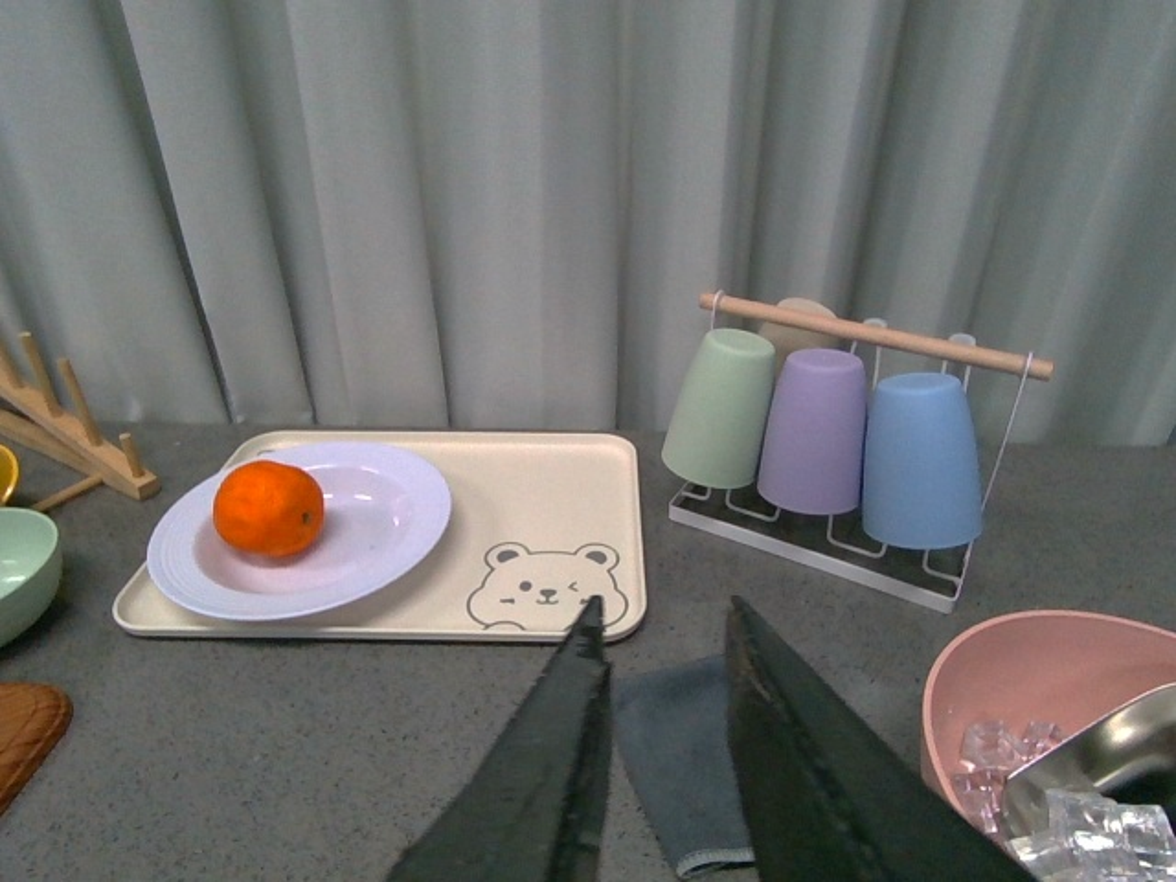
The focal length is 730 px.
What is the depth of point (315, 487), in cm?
57.9
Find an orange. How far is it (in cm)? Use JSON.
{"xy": [269, 509], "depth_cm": 54.1}
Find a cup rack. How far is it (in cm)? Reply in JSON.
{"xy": [879, 335], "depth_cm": 53.8}
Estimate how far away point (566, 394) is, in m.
0.735
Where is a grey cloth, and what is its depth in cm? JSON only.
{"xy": [671, 754], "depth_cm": 41.8}
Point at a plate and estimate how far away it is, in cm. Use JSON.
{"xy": [370, 533], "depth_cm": 60.7}
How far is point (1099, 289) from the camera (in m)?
0.676
